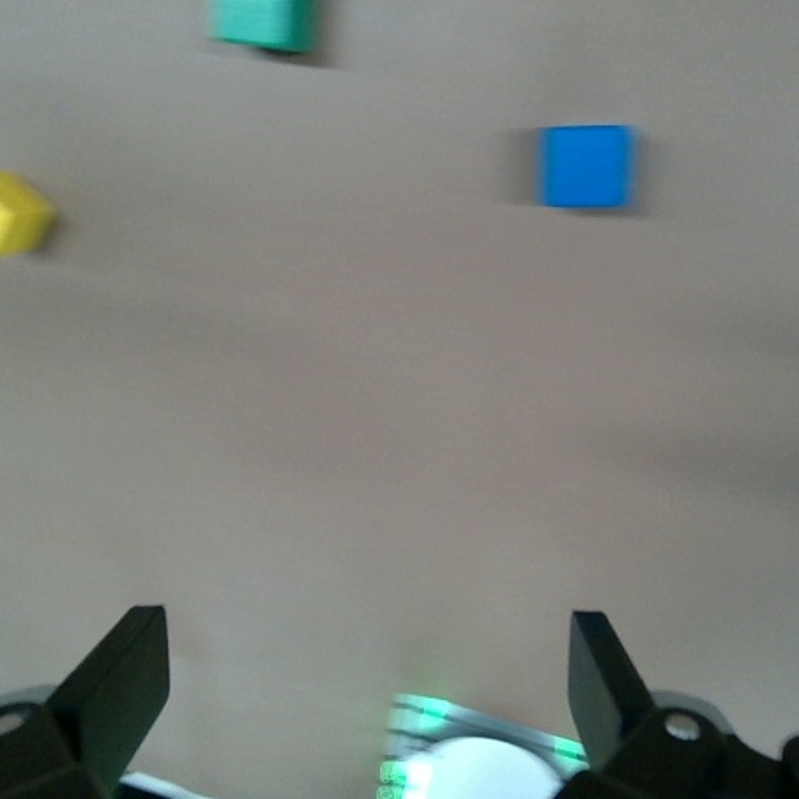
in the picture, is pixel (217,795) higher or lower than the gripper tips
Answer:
Pixel (217,795) is lower in the picture.
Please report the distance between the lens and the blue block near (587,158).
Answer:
Close to 42.8 cm.
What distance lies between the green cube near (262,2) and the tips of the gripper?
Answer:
41.4 cm, roughly.
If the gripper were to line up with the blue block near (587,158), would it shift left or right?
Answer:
Easy: right.
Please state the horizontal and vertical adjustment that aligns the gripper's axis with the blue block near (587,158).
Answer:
Move 11.7 cm to the right and 16.6 cm up.
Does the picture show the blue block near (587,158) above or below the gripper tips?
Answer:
The blue block near (587,158) appears above the gripper tips in the picture.
